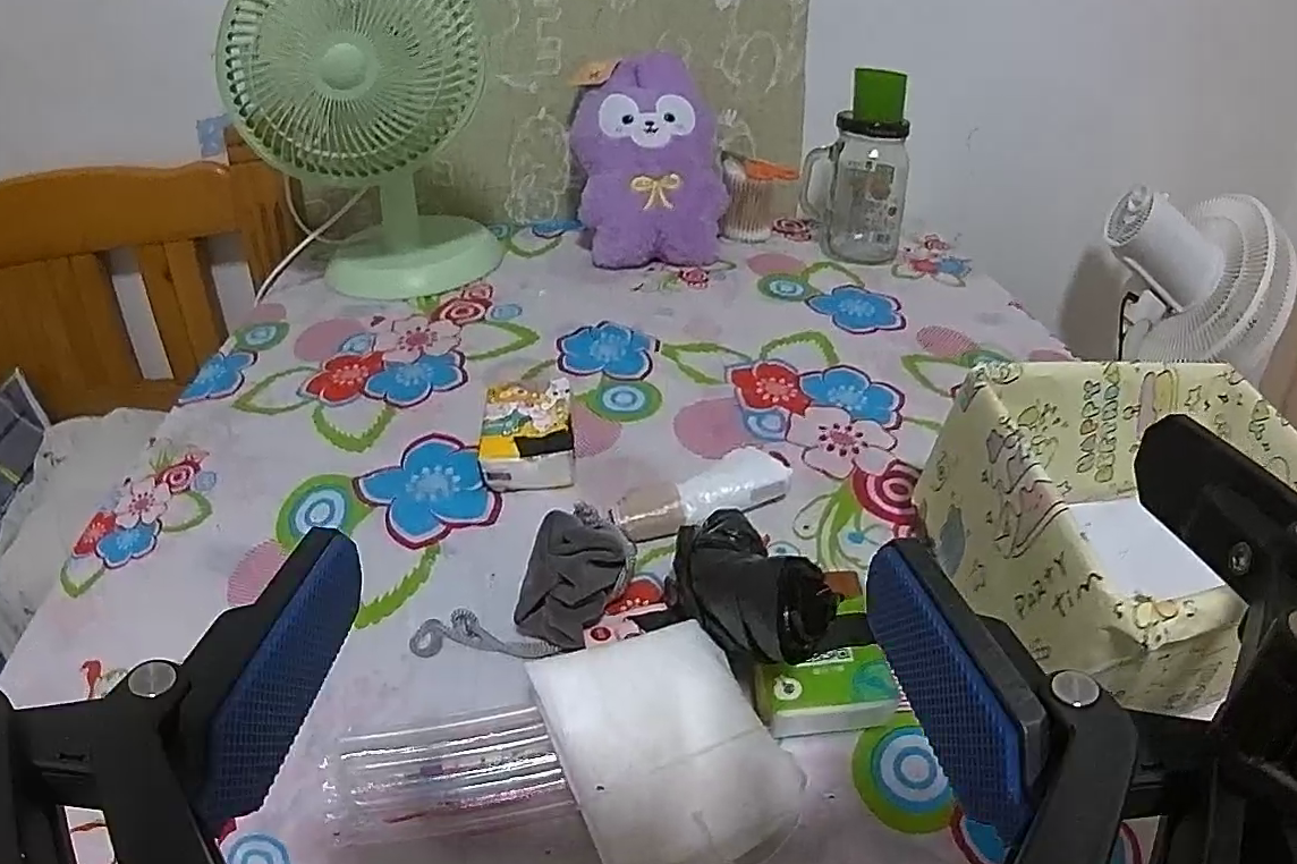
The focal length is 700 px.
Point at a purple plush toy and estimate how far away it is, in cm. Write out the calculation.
Pixel: (645, 143)
Edges: (583, 169), (718, 153)
Size in the image = √((718 - 583)² + (169 - 153)²) = 136 px
Actual size ≈ 12.9 cm
Depth = focal length × actual size / size in the image = 700 × 12.9 / 136 = 66.4 cm
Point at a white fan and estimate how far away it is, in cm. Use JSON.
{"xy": [1205, 251], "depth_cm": 61.7}
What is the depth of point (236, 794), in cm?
6.2
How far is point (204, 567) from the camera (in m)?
0.307
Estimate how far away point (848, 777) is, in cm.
21.7
